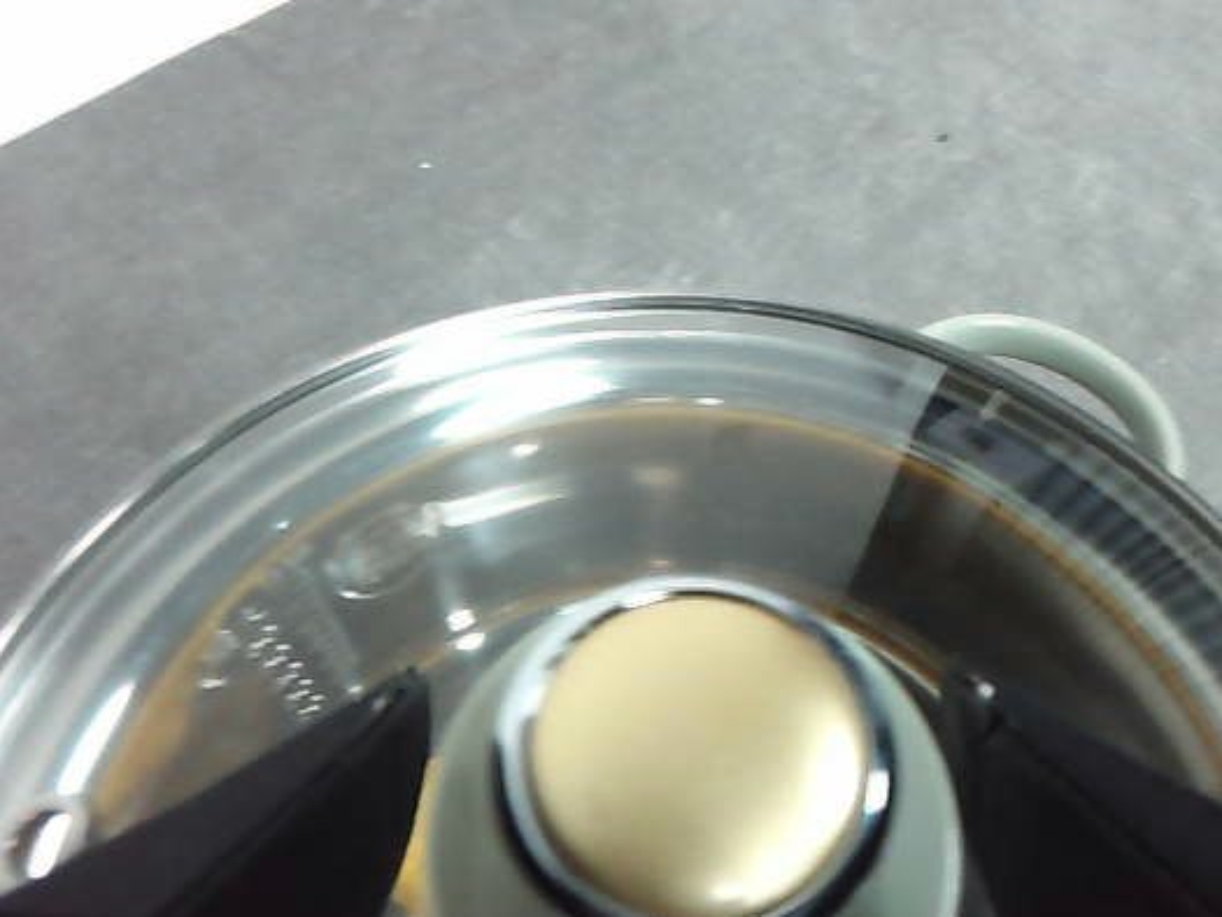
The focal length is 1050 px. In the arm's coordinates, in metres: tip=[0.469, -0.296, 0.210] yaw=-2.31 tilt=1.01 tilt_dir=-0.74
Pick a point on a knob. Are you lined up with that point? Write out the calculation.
Knob: pixel (697, 794)
Where the gripper would land, going straight down: (684, 699)
Offset right in the image ≈ 0.001 m
Offset up in the image ≈ -0.014 m
Image right, in the arm's axes = (cos(yaw), sin(yaw)) = (cos(-2.31), sin(-2.31)) = (-0.674, -0.739)
Image up, in the arm's axes = (-sin(yaw), cos(yaw)) = (0.739, -0.674)
Move = offset right · image right + offset up · image up = 0.001 · (-0.674, -0.739) + (-0.014) · (0.739, -0.674) = (-0.011, 0.009) m
New position = tip + move = (0.469, -0.296) + (-0.011, 0.009) = (0.458, -0.287) m
Distance to move = √((-0.011)² + 0.009²) = 0.014 m
Lined up (within 0.02 m)? 0.014 < 0.02, so yes
